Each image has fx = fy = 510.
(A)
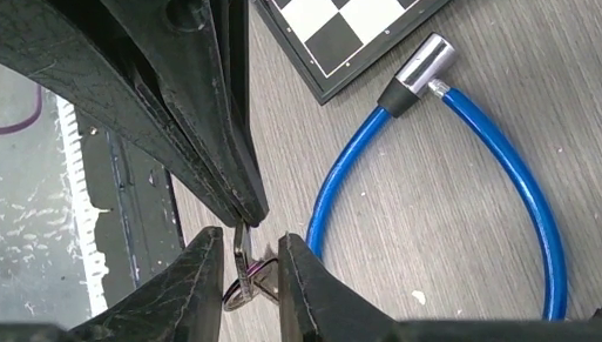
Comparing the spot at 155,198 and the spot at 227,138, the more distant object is the spot at 155,198.
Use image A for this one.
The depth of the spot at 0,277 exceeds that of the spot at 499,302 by 22.2 centimetres.
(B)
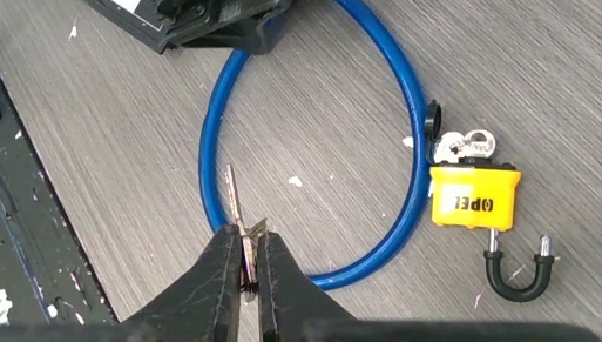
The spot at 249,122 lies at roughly 39.2 centimetres from the camera.
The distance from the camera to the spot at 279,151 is 37.9 centimetres.
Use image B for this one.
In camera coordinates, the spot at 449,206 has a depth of 30.5 centimetres.
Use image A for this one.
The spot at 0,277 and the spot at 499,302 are 53.0 centimetres apart.
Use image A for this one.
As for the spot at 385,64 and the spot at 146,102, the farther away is the spot at 385,64.
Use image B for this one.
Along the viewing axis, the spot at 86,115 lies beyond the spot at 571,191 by 14.7 centimetres.
